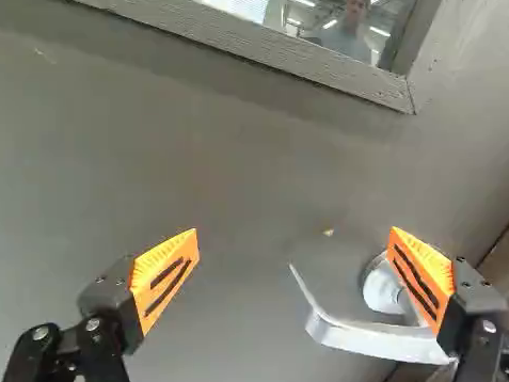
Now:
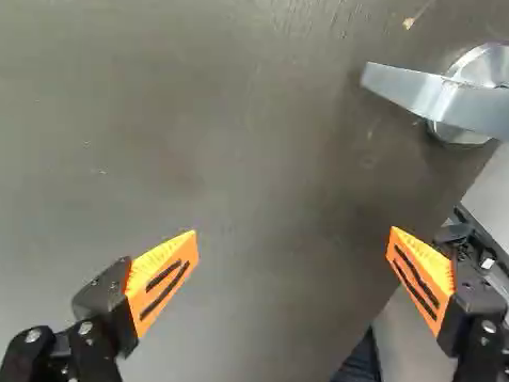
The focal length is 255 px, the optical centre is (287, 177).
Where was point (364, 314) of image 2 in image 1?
hidden
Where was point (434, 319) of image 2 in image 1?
on the gripper
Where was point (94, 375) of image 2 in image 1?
on the gripper
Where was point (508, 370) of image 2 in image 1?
on the gripper
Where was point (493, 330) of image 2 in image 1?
on the gripper
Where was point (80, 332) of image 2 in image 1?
on the gripper
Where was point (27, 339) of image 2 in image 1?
on the gripper
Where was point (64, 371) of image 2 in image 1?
on the gripper
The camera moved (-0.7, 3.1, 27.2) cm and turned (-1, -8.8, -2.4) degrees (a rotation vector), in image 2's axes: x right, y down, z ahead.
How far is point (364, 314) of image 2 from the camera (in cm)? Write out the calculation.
Same point in image 1: hidden, so can't triangulate
Estimated depth ~ 35.2 cm
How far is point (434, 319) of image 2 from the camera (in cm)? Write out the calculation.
Same point in image 1: it moves with the camera, so can't triangulate
Estimated depth ~ 12.6 cm
